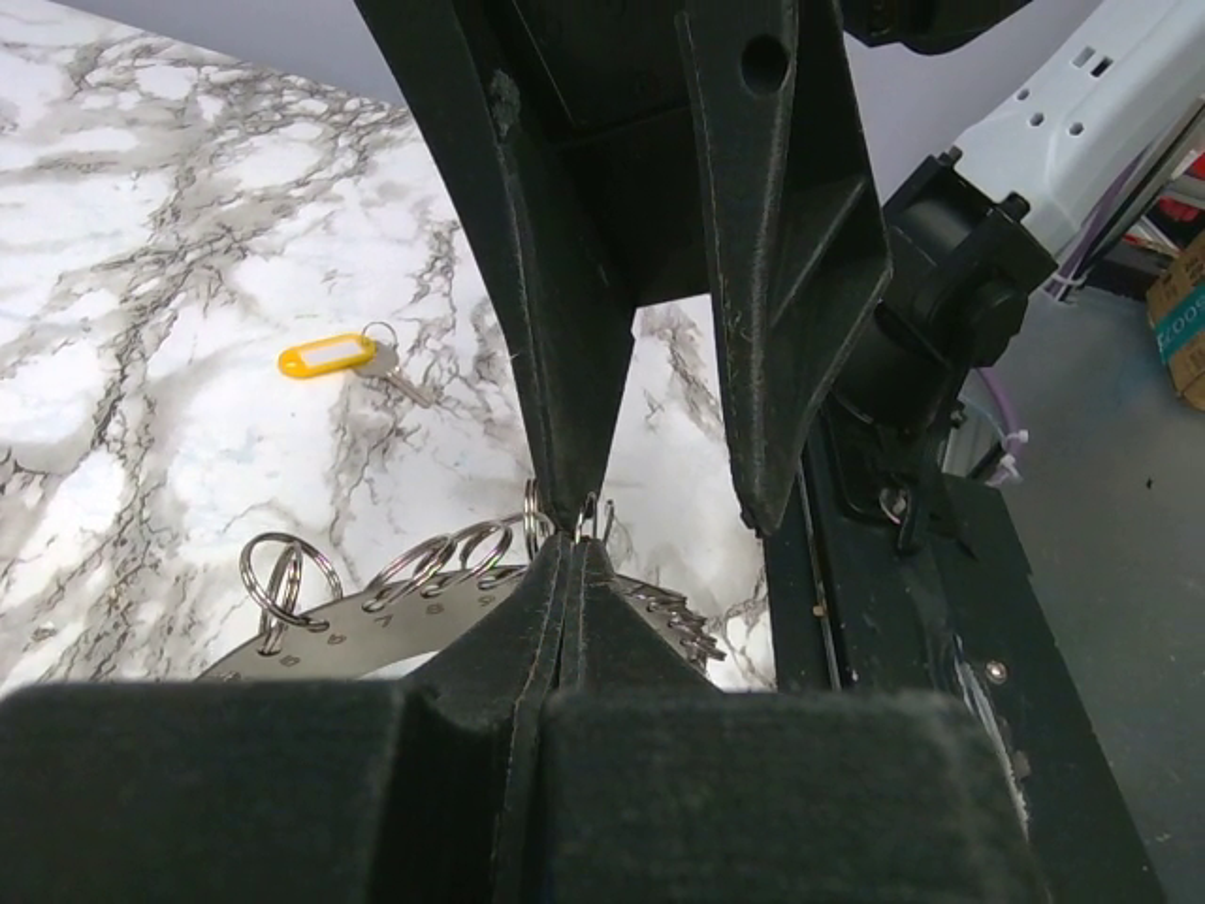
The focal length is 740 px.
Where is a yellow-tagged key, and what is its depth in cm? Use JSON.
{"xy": [349, 349], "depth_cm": 38.1}
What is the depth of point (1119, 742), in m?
0.343
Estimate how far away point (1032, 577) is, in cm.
40.8
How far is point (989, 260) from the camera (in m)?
0.351
